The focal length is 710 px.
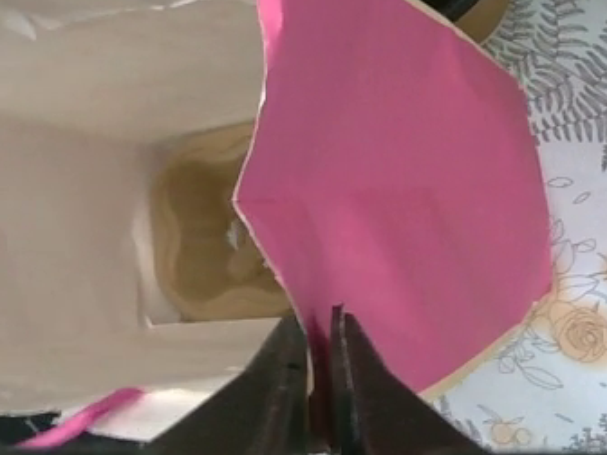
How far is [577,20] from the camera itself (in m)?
0.358

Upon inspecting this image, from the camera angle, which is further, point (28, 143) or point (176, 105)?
point (176, 105)

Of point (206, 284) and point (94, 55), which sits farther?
point (206, 284)

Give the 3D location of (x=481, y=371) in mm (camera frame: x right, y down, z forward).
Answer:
(94, 76, 371)

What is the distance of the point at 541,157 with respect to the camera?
36.2 centimetres

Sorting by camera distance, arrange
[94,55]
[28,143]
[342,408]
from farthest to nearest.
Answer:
[28,143]
[94,55]
[342,408]

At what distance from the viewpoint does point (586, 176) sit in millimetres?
353

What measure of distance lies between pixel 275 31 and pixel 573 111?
26.4 cm

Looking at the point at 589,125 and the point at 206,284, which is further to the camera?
the point at 206,284

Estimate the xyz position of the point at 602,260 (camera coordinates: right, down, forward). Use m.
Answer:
(0.149, 0.017, 0.348)

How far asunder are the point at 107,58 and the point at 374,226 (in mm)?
133

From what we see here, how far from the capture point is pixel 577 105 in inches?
14.02

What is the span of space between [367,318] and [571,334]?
231 mm

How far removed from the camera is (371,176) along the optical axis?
0.560ft

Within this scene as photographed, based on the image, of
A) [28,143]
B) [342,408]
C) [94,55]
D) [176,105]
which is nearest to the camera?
[342,408]

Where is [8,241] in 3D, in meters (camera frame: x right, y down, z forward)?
(-0.121, 0.006, 0.295)

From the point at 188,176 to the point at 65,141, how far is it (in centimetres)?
8.3

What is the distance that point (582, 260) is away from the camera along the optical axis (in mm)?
352

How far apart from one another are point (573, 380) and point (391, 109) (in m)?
0.234

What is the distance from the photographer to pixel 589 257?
350 millimetres

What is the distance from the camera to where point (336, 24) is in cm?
15.4

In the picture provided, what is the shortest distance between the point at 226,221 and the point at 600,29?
0.720 feet

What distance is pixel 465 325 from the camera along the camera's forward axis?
20.5 cm
